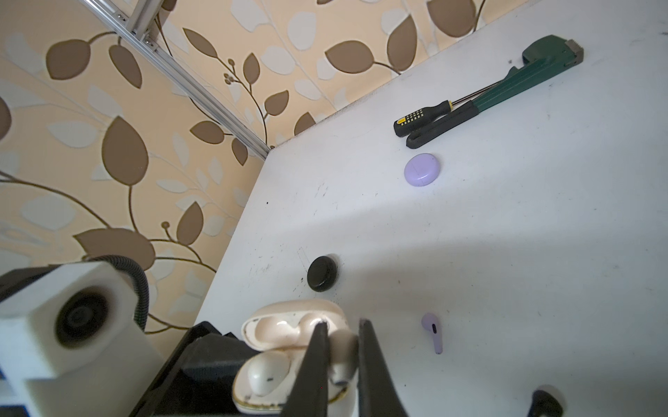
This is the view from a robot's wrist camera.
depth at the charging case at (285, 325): 116 mm
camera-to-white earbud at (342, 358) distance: 79 mm
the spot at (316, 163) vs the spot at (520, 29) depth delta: 171 mm
